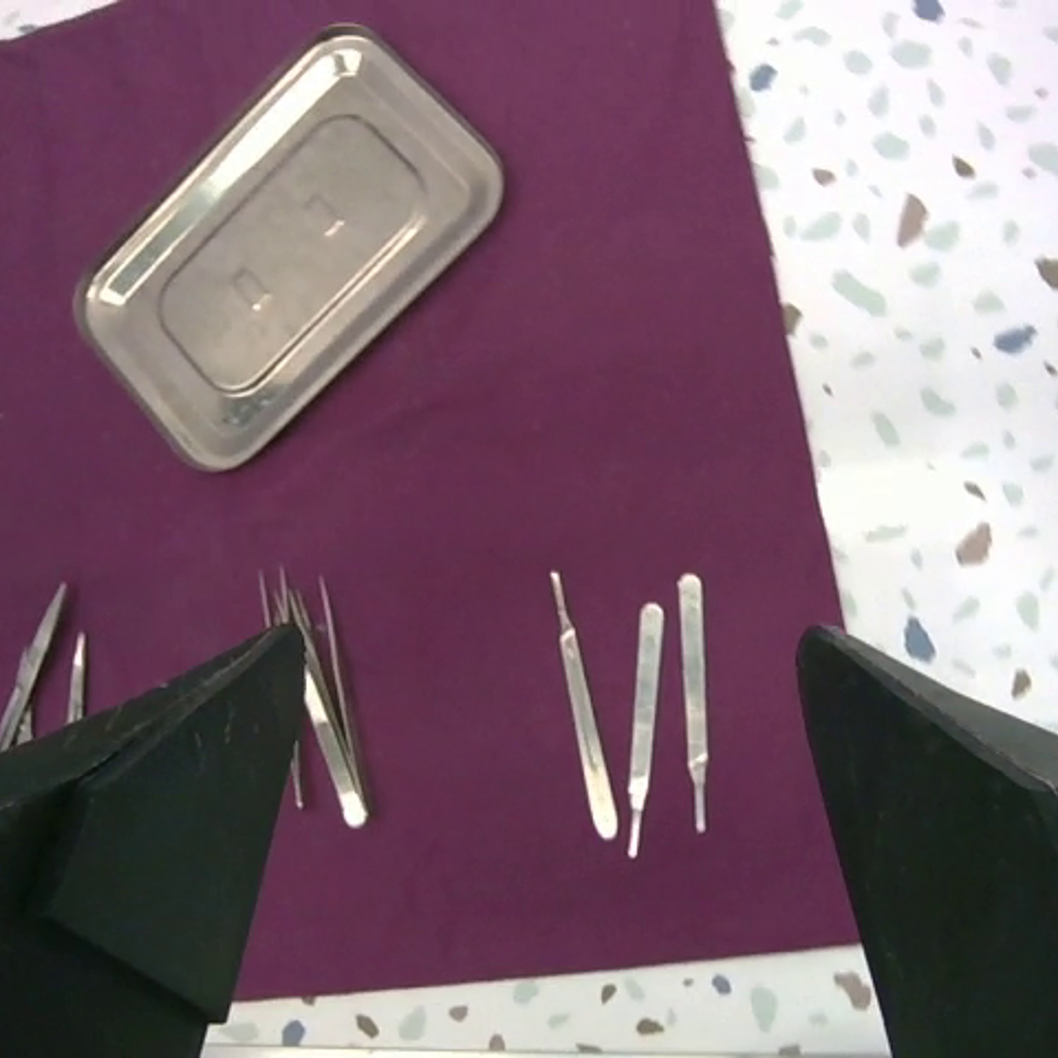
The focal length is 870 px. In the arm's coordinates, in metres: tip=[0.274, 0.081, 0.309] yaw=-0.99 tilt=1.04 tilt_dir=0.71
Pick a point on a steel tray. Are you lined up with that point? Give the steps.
Steel tray: at (292, 247)
Where the gripper would land, going straight down: (680, 667)
Error right in the image: about -0.218 m
Error up in the image: about 0.240 m
Image right, in the arm's axes = (cos(yaw), sin(yaw)) = (cos(-0.99), sin(-0.99)) = (0.549, -0.836)
Image up, in the arm's axes = (-sin(yaw), cos(yaw)) = (0.836, 0.549)
Move = error right * image right + error up * image up = -0.218 * (0.549, -0.836) + 0.240 * (0.836, 0.549) = (0.081, 0.314) m
Target = tip + move = (0.274, 0.081) + (0.081, 0.314) = (0.355, 0.395) m
Length of the move = sqrt(0.081^2 + 0.314^2) = 0.324 m
Lined up (within 0.02 m)? 0.324 >= 0.02, so no
